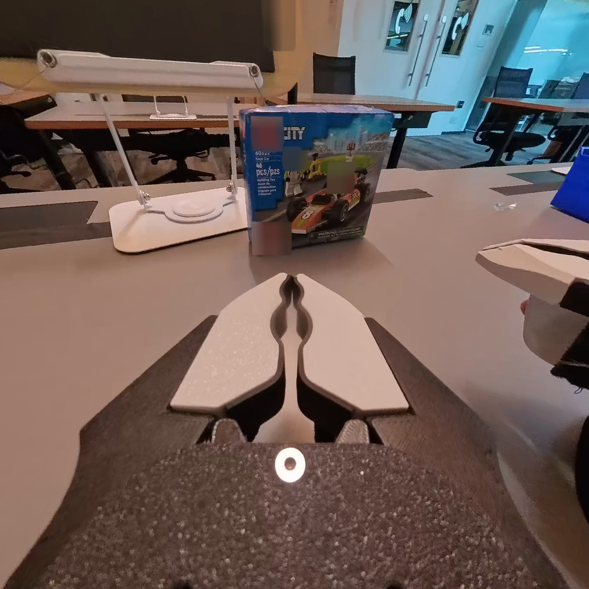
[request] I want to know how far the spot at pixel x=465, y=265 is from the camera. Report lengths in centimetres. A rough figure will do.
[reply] ~31 centimetres.
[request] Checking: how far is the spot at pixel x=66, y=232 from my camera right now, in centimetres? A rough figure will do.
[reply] ~33 centimetres.
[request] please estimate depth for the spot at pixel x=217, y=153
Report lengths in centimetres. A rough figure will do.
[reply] ~330 centimetres.
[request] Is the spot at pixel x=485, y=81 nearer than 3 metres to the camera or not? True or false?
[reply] False.
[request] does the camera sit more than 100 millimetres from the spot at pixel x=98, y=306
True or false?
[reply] True.
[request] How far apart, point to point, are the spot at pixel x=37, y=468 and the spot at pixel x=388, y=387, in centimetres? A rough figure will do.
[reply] ~20 centimetres.
